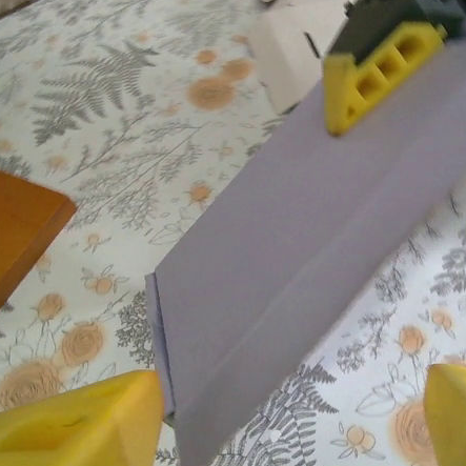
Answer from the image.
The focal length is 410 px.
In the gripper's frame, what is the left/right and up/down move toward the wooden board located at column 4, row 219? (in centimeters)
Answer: 21.4 left; 4.9 down
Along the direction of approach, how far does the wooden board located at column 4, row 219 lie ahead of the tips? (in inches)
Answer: 8.3
